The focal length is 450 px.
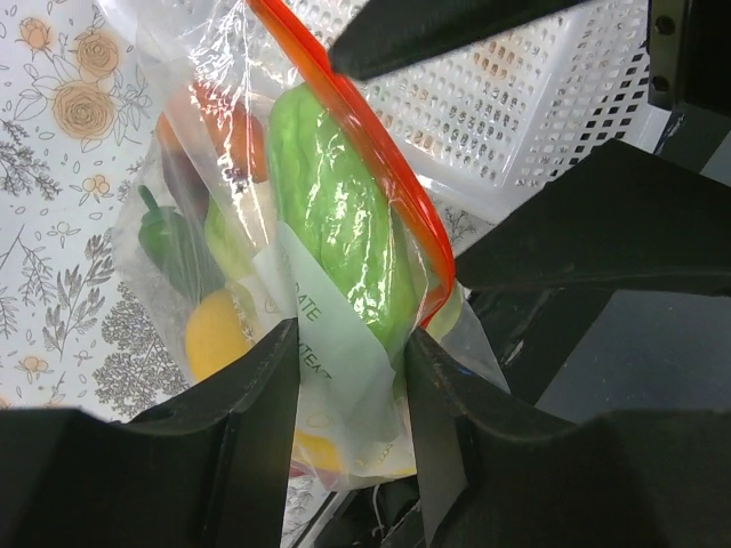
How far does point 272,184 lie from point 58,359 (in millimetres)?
296

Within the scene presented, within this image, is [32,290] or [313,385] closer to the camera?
[313,385]

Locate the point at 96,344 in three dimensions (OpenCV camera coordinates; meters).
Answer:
(-0.201, 0.051, 0.344)

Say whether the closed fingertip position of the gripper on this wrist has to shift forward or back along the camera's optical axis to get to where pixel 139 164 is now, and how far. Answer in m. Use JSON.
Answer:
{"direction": "forward", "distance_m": 0.182}

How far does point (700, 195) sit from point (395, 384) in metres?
0.109

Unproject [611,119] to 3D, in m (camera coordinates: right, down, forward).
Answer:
(0.235, -0.146, 0.408)

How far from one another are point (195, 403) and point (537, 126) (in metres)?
0.404

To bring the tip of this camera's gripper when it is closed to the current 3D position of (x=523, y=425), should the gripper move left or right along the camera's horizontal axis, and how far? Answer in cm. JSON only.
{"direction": "right", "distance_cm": 2.6}

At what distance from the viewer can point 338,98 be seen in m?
0.136

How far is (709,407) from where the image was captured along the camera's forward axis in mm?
500

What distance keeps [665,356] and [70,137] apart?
23.15 inches

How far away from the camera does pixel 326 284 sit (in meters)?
0.135

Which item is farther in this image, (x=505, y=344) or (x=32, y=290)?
(x=505, y=344)

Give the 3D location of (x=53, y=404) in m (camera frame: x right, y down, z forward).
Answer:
(-0.236, 0.098, 0.344)

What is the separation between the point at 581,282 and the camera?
0.139 metres

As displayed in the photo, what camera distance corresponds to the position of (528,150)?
39.9 centimetres

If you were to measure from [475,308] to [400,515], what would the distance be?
0.187 metres

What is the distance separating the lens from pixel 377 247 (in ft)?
0.450

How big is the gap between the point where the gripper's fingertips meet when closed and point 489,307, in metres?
0.296

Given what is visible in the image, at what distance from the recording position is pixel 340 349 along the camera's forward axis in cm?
13.6

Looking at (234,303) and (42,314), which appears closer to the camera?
(234,303)

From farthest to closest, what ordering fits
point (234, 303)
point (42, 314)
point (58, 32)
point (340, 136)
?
point (42, 314) > point (58, 32) > point (234, 303) > point (340, 136)

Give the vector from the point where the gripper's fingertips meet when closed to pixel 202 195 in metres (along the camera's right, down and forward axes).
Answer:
(-0.054, -0.048, 0.013)

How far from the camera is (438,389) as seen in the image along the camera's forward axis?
0.088 m

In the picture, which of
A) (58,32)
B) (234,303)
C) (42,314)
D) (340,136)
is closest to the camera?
(340,136)

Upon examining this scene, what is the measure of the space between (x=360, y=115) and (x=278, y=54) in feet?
0.115

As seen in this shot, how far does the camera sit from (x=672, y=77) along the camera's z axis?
5.35 inches
